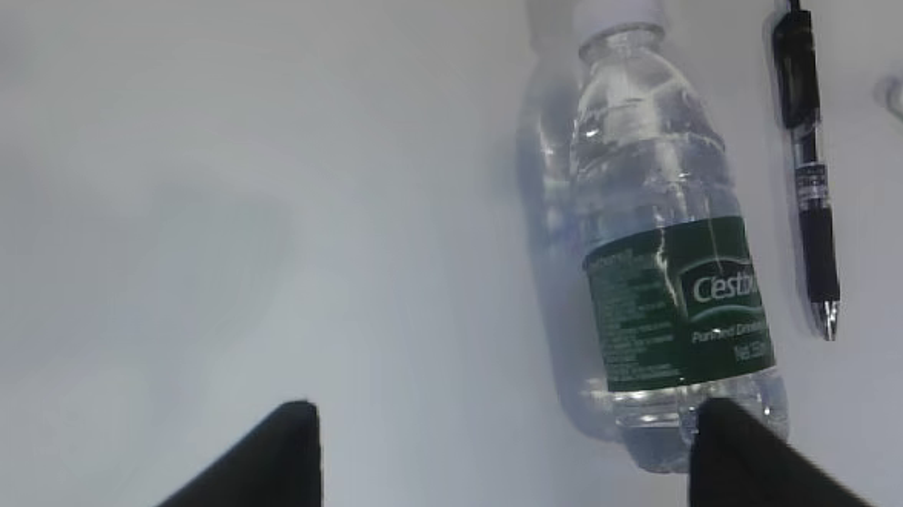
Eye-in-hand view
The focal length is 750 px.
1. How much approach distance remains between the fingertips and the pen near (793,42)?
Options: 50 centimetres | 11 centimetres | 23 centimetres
23 centimetres
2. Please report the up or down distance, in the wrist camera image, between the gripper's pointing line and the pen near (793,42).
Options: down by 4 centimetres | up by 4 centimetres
up by 4 centimetres
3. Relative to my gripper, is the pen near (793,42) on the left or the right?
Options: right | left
right
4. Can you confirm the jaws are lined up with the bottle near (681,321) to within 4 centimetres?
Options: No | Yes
No
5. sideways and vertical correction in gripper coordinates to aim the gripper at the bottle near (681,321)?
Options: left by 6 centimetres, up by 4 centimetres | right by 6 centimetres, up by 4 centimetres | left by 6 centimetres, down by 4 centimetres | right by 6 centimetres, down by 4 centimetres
right by 6 centimetres, down by 4 centimetres
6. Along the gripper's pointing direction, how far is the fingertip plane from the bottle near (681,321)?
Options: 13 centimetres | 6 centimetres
13 centimetres
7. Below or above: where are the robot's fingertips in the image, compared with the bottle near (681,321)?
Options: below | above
below
